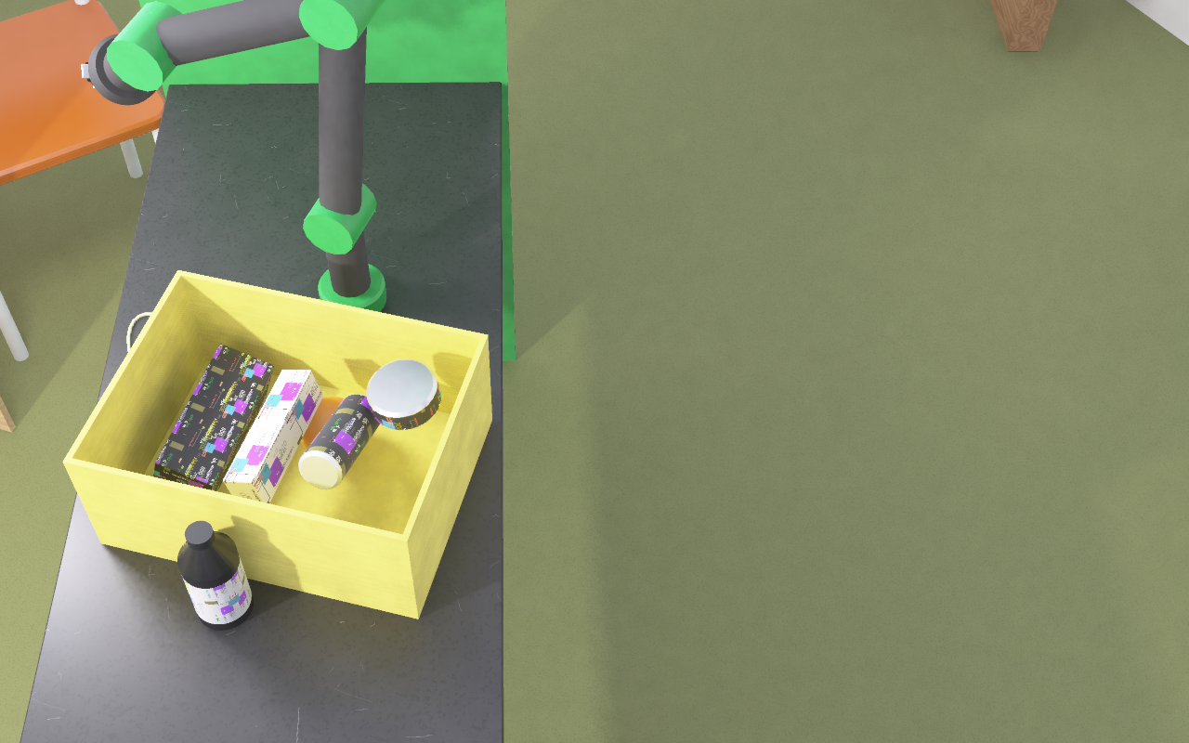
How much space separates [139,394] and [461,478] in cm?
39.9

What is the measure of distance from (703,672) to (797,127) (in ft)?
4.654

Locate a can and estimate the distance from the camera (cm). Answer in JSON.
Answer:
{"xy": [338, 443], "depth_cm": 159.1}

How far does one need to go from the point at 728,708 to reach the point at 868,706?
0.236m

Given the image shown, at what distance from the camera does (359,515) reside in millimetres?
1704

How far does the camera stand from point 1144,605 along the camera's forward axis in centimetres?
246.6

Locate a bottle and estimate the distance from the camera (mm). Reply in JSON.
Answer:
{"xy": [215, 577], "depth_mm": 1520}

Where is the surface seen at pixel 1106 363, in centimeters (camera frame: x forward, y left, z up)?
(281.4, -103.4, 1.6)

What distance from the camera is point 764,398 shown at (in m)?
2.734

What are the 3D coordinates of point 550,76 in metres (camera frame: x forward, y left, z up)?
(3.330, 0.105, 0.705)

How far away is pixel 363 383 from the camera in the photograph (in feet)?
5.908

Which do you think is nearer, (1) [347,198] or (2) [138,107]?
(1) [347,198]

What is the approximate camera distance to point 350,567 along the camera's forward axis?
5.131 ft

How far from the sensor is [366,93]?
2.202m

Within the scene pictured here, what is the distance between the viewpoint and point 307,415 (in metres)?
1.682

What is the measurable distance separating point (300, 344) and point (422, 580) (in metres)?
0.368

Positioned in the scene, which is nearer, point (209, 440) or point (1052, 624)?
point (209, 440)

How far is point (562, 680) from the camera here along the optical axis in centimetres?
234.6

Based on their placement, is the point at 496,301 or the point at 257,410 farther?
the point at 496,301
